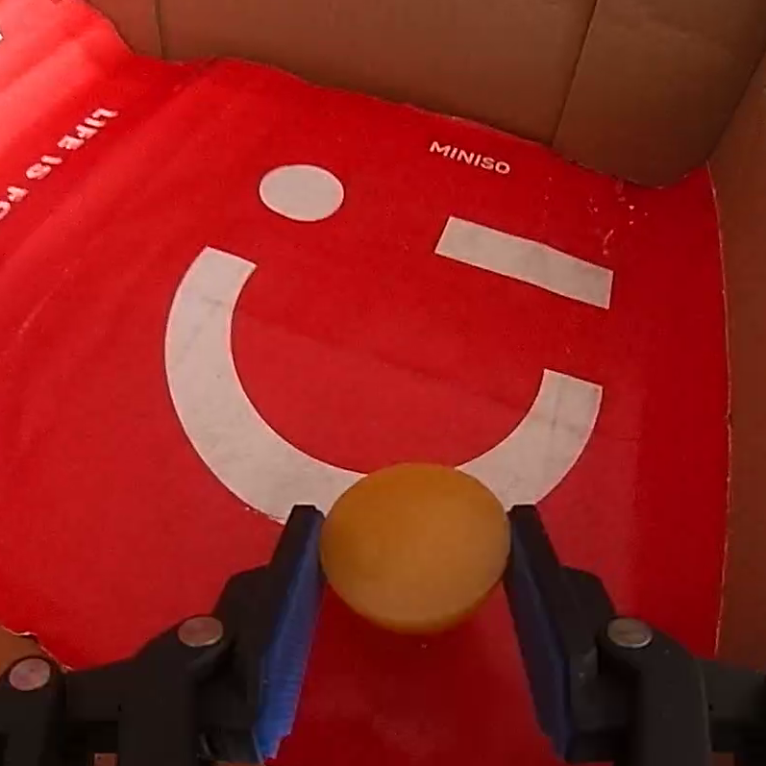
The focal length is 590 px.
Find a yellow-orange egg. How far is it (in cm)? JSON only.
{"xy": [412, 540], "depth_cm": 10.5}
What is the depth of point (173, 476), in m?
0.14
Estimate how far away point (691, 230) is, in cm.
20.8
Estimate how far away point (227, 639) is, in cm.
7.2
